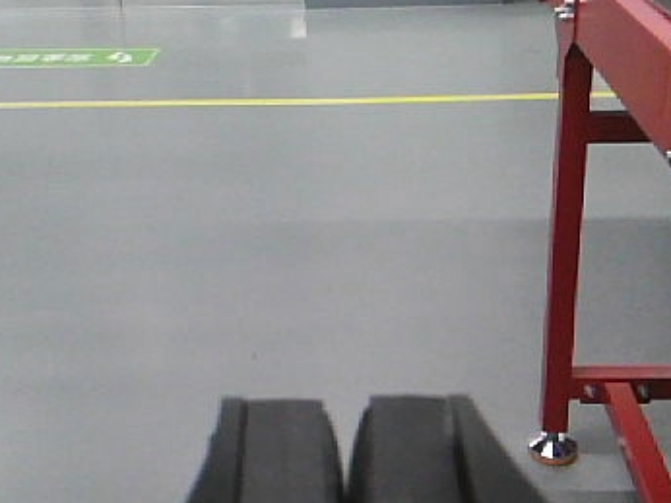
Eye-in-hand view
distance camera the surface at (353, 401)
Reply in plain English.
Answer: The camera is 5.5 feet from the surface at (353, 401).
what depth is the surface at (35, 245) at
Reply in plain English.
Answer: It's 7.3 feet away.
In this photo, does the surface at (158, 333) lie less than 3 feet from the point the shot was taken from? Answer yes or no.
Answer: no
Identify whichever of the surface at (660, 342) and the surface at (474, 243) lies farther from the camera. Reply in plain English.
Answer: The surface at (474, 243), it's more distant.
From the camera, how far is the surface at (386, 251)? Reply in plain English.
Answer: Roughly 7.1 feet.
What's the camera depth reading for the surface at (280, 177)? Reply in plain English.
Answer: 8.4 feet or so.
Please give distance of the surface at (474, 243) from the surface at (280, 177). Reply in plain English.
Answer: It's about 2.0 feet.
